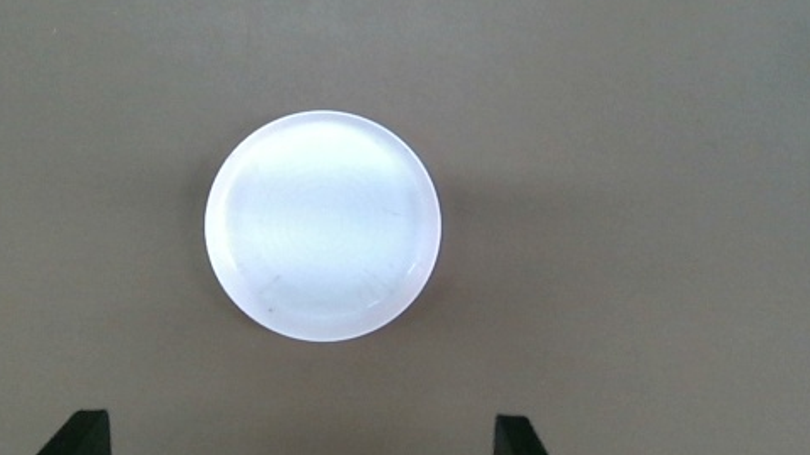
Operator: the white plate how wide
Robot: Approx. 18.5 centimetres
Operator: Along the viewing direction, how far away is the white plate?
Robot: Approx. 52.6 centimetres
